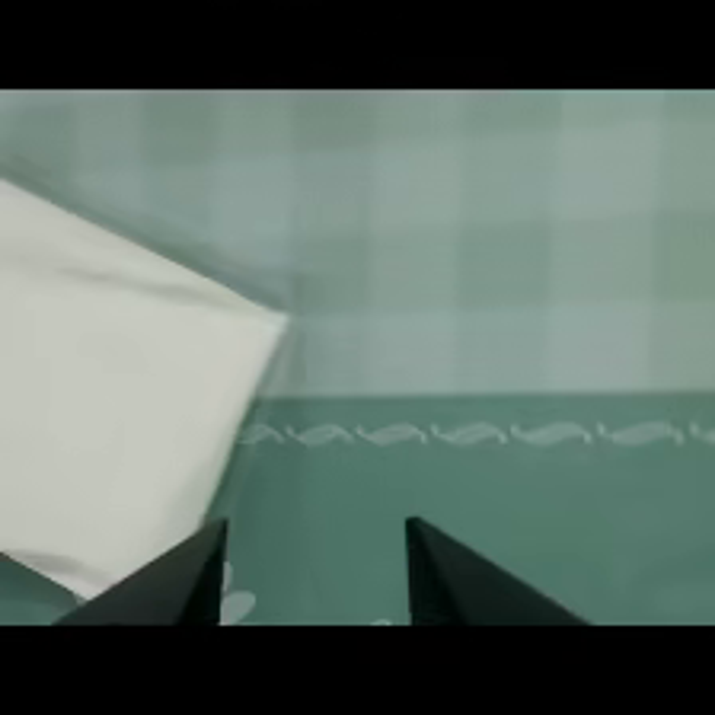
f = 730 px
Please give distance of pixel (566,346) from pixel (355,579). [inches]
6.1 in
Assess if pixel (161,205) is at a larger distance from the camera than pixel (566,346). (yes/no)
yes
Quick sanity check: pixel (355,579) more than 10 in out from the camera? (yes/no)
yes
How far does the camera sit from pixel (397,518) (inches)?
14.3 in
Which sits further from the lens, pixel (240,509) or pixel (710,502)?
pixel (240,509)
